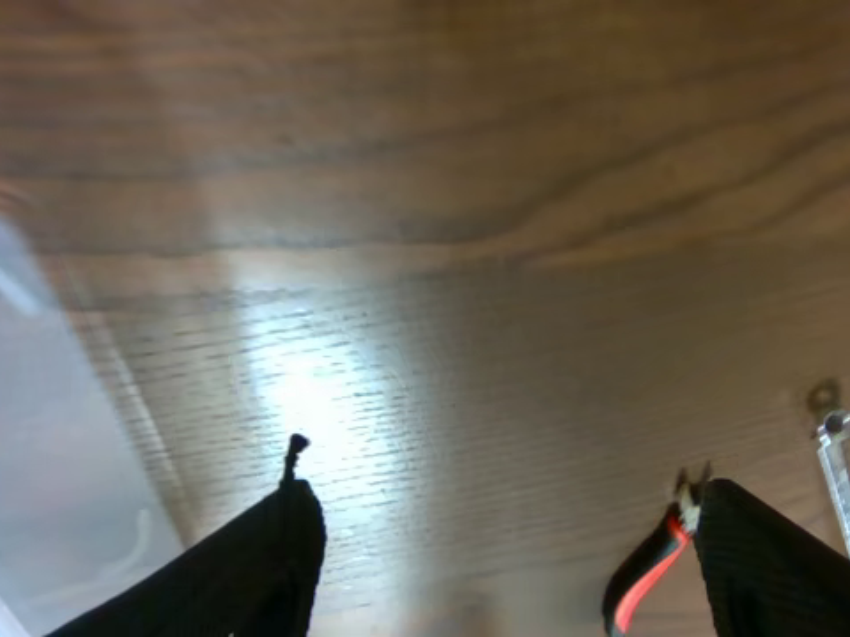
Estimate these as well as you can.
**Question:** Which would be the incorrect pick if the instruction was 'take the one on the left in this view', the pliers at pixel (659, 549) or the silver shaft at pixel (836, 422)?
**Answer:** the silver shaft

**Question:** In a 1x2 grid whose cells are indexed by increasing x, which cell contains the pliers at pixel (659, 549), column 1 or column 0?
**Answer:** column 1

**Question:** If the photo were rotated 360 degrees, which side would the silver shaft at pixel (836, 422) end up on, left or right?
**Answer:** right

